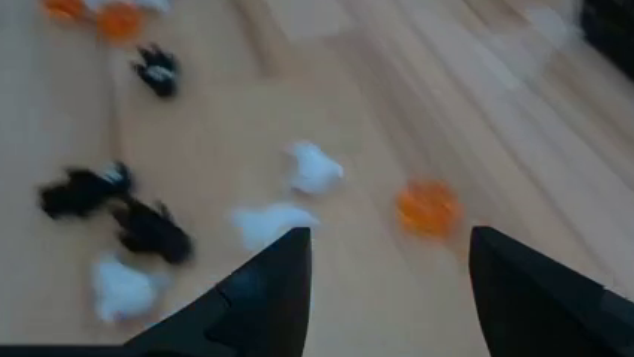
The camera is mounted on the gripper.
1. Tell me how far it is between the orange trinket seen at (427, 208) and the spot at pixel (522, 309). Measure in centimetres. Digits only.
11.5
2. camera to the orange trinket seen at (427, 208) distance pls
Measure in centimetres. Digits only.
19.3
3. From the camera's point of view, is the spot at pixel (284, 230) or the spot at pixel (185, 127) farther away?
spot at pixel (185, 127)
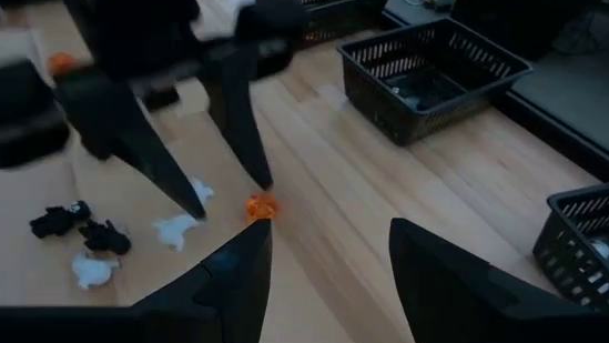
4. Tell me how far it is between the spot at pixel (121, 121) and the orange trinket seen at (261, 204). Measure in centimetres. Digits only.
12.2
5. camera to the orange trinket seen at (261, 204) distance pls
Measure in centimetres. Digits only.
26.8
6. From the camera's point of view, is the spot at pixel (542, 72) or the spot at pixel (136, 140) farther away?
spot at pixel (542, 72)
